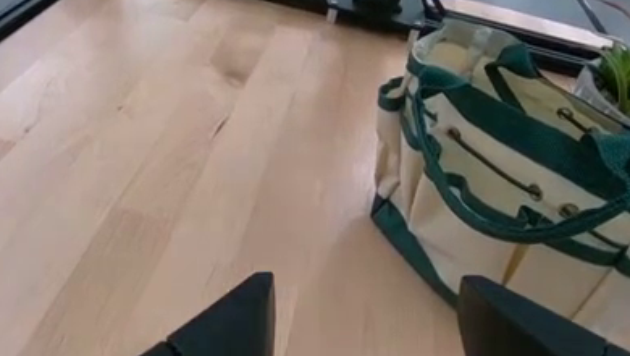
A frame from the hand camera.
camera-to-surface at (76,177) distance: 386 millimeters.
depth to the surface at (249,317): 82 millimeters.
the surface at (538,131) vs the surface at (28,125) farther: The surface at (28,125).
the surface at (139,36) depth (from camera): 559 millimeters.
